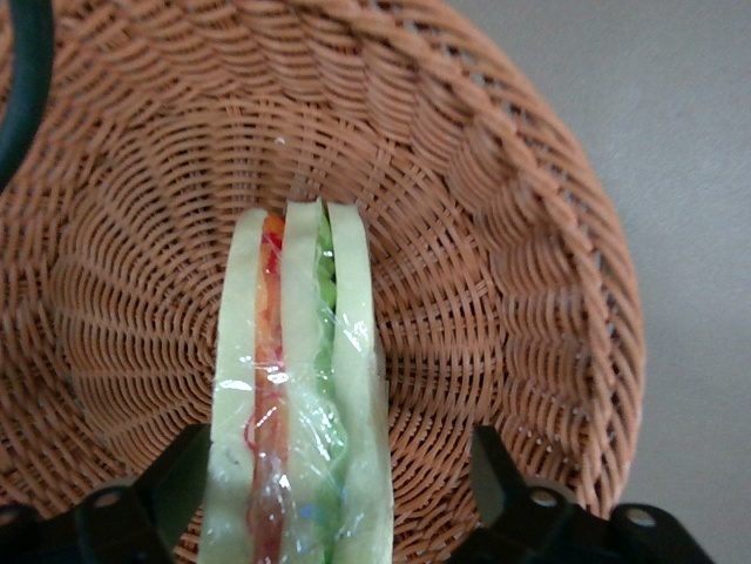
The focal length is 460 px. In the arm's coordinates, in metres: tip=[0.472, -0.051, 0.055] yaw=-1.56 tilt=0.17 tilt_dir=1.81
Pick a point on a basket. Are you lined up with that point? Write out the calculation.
Basket: at (196, 112)
Going straight down, the gripper lands at: (344, 434)
Offset right in the picture ≈ -0.069 m
Offset up in the picture ≈ 0.118 m
Picture right, in the arm's axes = (cos(yaw), sin(yaw)) = (cos(-1.56), sin(-1.56)) = (0.011, -1.000)
Picture up, in the arm's axes = (-sin(yaw), cos(yaw)) = (1.000, 0.011)
Move = offset right × picture right + offset up × picture up = -0.069 × (0.011, -1.000) + 0.118 × (1.000, 0.011) = (0.117, 0.070) m
New position = tip + move = (0.472, -0.051) + (0.117, 0.070) = (0.589, 0.019) m
Length of the move = √(0.117² + 0.070²) = 0.136 m
Lined up (within 0.02 m)? 0.136 ≥ 0.02, so no
